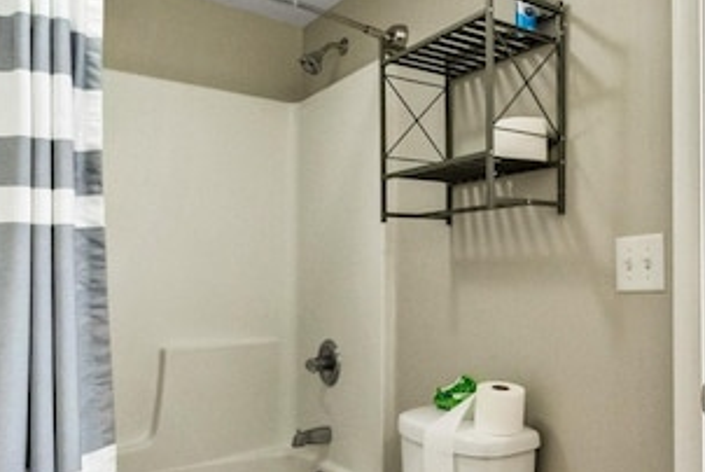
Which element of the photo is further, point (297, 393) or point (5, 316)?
point (297, 393)

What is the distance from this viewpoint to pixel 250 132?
256cm

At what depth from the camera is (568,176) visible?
4.45 feet

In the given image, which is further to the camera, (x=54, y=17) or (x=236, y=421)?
(x=236, y=421)

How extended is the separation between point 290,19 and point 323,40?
187 mm

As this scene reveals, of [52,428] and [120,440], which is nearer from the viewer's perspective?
[52,428]

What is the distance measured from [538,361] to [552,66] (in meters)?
0.71

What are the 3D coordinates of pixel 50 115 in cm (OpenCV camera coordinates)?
(-62, -24, 144)

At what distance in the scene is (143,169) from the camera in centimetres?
238

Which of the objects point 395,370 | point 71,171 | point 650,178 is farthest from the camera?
point 395,370

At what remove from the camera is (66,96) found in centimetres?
146

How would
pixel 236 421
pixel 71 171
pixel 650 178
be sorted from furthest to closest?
pixel 236 421 → pixel 71 171 → pixel 650 178

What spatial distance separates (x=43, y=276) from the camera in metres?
1.38

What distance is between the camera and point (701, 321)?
1019 mm

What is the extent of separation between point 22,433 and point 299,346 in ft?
4.15

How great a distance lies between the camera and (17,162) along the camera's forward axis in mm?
1389

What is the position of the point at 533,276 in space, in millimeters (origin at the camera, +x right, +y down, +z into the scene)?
(457, 104, 1439)

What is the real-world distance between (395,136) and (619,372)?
1.09 meters

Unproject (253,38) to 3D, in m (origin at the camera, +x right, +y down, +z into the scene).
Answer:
(-0.36, -0.77, 2.61)

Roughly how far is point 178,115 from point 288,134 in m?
0.42

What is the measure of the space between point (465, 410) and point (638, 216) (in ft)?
2.00

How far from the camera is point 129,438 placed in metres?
2.24

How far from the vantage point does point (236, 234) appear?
8.25 feet
